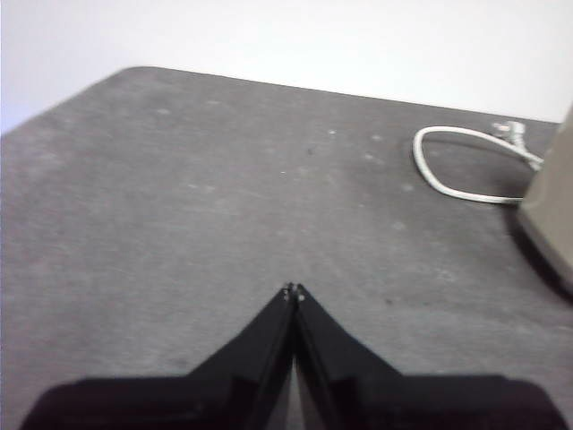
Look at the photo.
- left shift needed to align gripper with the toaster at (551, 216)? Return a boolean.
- False
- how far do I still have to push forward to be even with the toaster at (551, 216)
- 21.0cm.
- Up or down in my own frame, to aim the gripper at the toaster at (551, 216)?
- Down.
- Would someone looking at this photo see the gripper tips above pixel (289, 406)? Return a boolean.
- True.
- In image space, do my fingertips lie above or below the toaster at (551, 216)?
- Below.
